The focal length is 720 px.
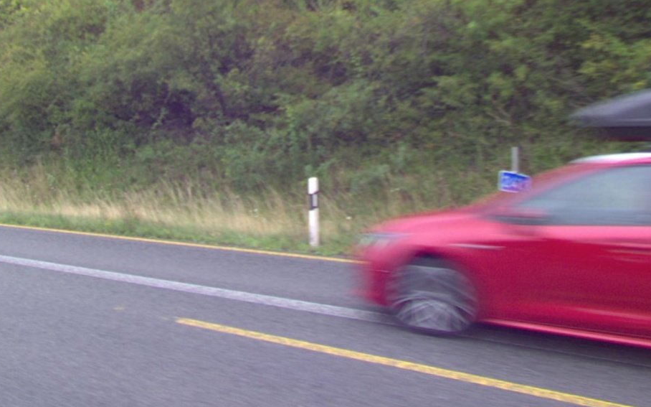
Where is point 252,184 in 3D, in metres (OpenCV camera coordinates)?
(-1.51, -0.38, 14.63)

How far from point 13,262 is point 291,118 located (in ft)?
22.9

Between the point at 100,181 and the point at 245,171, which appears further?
the point at 100,181

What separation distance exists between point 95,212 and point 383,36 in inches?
276

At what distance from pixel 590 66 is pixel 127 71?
951 centimetres

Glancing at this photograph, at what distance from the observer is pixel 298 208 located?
13.4m

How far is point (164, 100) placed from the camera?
1706 cm

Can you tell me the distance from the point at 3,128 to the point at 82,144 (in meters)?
3.74

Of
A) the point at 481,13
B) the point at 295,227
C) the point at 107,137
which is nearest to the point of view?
the point at 295,227

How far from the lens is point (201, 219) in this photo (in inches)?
497

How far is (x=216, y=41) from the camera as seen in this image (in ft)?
52.7

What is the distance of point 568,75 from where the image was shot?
40.1 ft

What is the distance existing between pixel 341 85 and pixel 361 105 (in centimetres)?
179

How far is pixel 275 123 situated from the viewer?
49.0 ft

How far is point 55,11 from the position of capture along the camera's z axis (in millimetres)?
19456

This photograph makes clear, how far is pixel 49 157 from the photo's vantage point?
1878cm

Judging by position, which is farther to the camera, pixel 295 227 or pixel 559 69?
pixel 559 69

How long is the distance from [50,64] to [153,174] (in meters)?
5.63

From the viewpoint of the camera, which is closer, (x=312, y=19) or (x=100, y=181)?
(x=312, y=19)

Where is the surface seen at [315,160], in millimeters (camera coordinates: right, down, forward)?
(-212, -836, 14320)

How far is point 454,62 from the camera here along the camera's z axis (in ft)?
43.8

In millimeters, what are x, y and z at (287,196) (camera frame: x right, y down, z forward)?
(-756, -133, 13991)

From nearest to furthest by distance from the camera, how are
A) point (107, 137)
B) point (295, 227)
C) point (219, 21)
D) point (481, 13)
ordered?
point (295, 227) → point (481, 13) → point (219, 21) → point (107, 137)
